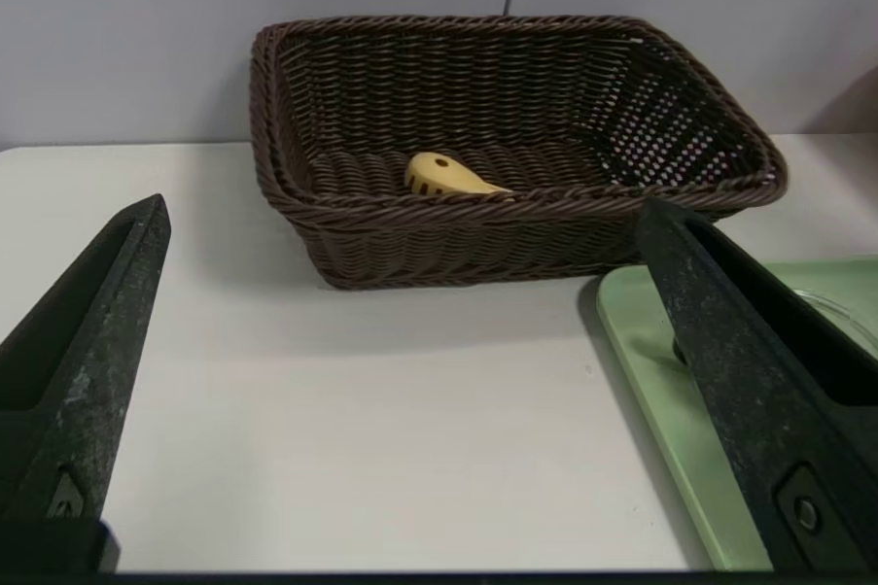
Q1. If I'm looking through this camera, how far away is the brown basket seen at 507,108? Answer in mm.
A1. 486 millimetres

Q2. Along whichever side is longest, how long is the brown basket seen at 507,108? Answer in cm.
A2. 29.8 centimetres

